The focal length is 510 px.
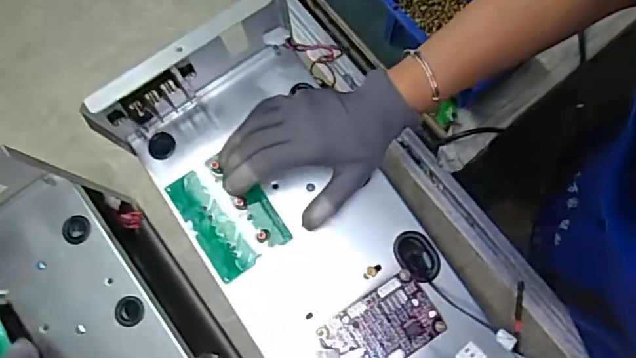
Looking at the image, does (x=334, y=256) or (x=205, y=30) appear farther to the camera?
(x=334, y=256)

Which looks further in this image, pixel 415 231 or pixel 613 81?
pixel 613 81

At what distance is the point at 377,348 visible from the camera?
0.413 m

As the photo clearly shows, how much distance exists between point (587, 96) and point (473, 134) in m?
0.335

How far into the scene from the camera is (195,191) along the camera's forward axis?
18.08 inches

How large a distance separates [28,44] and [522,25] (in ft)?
2.121

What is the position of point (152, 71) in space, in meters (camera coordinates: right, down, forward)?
(-0.123, -0.080, 0.378)

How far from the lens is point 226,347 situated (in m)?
0.573

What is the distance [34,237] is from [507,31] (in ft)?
1.465

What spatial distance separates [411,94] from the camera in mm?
430

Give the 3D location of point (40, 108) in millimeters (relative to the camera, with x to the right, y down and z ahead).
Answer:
(-371, -94, 679)

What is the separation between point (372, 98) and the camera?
436mm

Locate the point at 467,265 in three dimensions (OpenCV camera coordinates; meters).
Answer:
(0.183, 0.106, 0.621)

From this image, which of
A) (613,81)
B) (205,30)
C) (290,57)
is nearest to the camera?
(205,30)

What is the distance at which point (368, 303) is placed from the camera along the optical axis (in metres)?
0.421

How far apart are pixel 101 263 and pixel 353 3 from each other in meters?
0.449

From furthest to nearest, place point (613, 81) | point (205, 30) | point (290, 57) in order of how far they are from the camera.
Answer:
point (613, 81)
point (290, 57)
point (205, 30)

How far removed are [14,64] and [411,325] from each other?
634 millimetres

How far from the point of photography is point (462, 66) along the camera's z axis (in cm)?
41.9

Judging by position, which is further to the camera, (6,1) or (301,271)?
(6,1)

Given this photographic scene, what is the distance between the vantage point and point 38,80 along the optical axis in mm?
692

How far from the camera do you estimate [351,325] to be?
417mm

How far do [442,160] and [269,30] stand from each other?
0.964ft
